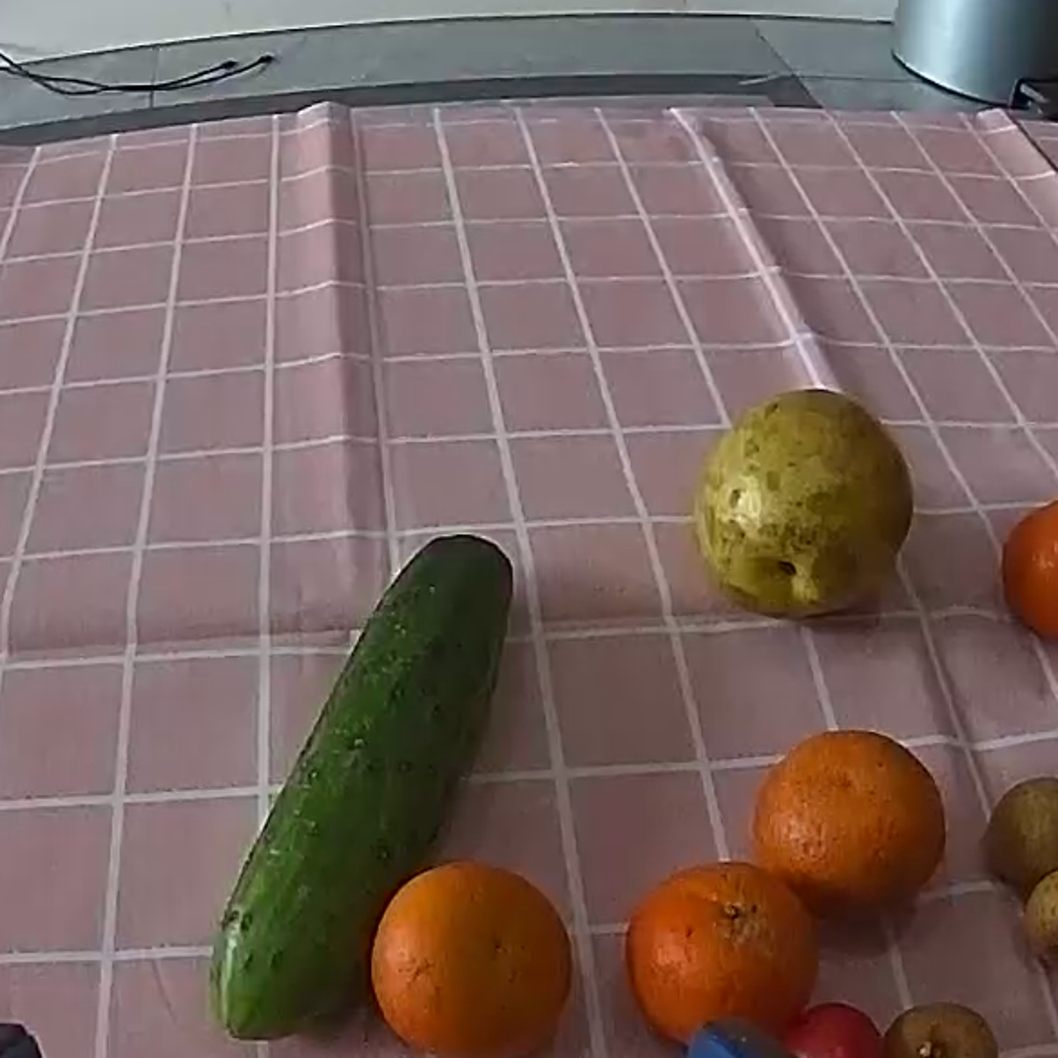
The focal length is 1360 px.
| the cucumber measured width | 0.04 m |
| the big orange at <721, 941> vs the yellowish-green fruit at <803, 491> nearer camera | the big orange |
